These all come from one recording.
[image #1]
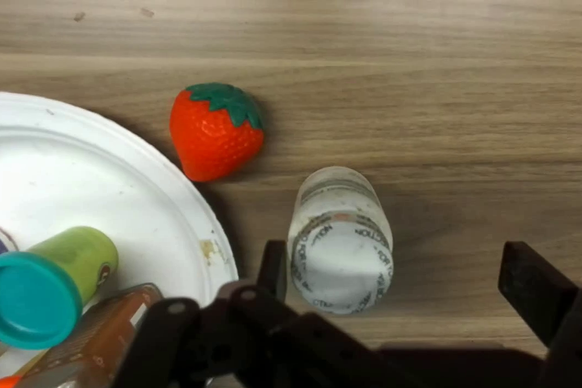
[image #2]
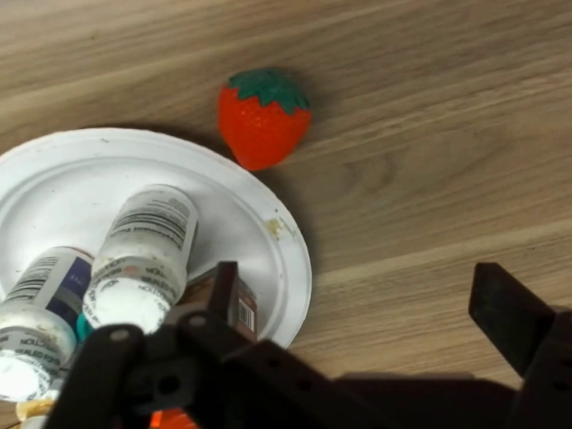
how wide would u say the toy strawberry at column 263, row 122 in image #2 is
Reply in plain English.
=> Best guess: 4.4 cm.
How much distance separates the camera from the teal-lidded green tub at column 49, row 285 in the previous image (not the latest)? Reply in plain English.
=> Around 19.1 cm.
